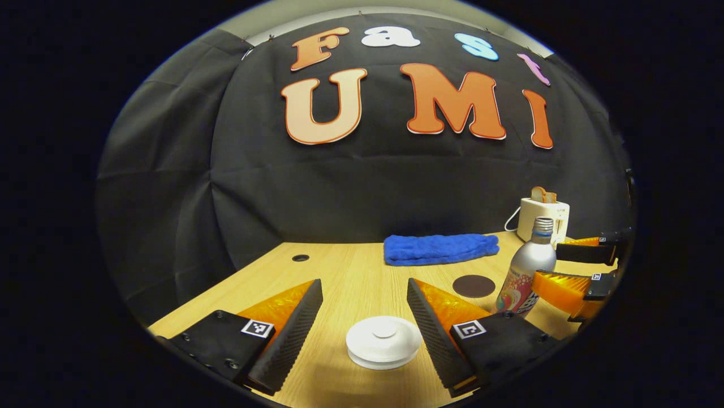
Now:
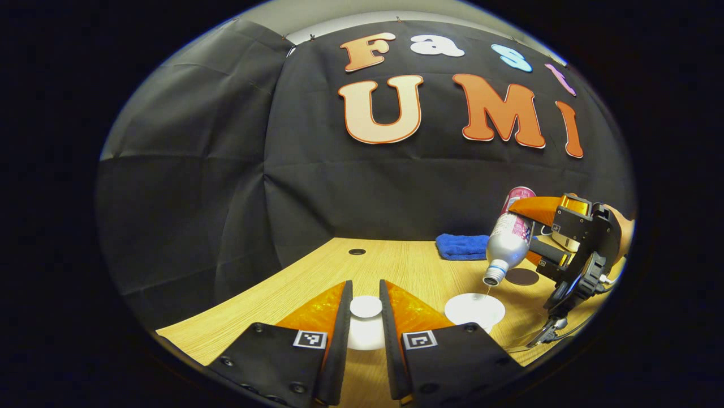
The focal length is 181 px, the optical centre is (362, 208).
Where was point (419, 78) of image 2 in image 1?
[363, 71]
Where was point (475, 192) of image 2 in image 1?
[424, 191]
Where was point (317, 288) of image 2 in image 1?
[251, 298]
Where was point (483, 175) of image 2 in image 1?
[433, 171]
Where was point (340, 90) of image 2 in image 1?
[283, 91]
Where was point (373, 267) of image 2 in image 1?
[312, 274]
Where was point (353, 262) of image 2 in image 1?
[295, 269]
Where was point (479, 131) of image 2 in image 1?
[427, 123]
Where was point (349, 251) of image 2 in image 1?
[293, 258]
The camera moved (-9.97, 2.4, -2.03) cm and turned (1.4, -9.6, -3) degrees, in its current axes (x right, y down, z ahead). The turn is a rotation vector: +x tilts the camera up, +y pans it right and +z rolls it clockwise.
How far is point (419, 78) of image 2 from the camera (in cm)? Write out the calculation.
In image 1: (363, 71)
Lens distortion: too large to triangulate
Depth: about 49.4 cm
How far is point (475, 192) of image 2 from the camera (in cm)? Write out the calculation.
In image 1: (424, 191)
Lens distortion: too large to triangulate
Depth: about 54.6 cm
